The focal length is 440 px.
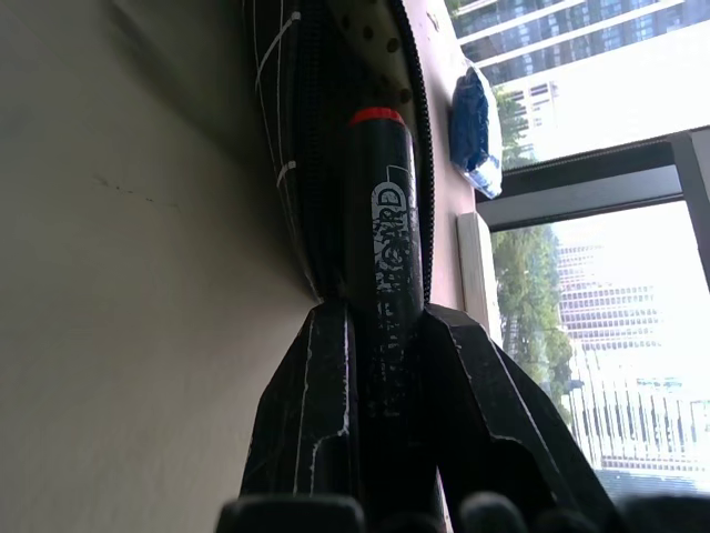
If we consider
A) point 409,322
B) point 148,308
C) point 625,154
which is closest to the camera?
point 409,322

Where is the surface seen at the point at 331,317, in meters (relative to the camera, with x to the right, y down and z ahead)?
(-0.004, 0.010, 0.085)

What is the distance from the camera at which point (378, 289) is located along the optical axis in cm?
9.0

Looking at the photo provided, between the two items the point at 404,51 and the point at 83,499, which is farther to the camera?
the point at 404,51

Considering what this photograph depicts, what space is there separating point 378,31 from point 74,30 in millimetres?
91

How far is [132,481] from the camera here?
11.6 cm

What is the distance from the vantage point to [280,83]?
148 millimetres

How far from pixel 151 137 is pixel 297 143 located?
1.89 inches

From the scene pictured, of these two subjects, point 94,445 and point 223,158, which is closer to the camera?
point 94,445

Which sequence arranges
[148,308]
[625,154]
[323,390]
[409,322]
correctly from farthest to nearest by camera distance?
1. [625,154]
2. [148,308]
3. [409,322]
4. [323,390]

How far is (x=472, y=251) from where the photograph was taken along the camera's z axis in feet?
1.660

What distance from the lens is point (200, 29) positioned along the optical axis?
16.9cm

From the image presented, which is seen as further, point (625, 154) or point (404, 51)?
point (625, 154)

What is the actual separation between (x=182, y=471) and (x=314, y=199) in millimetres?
94

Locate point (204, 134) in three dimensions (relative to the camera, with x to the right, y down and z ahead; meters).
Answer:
(-0.055, -0.049, 0.165)

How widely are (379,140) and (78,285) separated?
0.086m

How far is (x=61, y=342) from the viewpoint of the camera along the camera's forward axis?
0.106 metres

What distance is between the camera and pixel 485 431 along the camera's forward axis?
0.057m

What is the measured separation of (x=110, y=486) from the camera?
111mm

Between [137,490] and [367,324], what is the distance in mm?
84

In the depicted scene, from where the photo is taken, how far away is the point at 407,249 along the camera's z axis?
0.314 feet

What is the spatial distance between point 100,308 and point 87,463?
3.9cm

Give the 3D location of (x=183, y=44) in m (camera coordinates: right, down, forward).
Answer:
(-0.062, -0.082, 0.161)
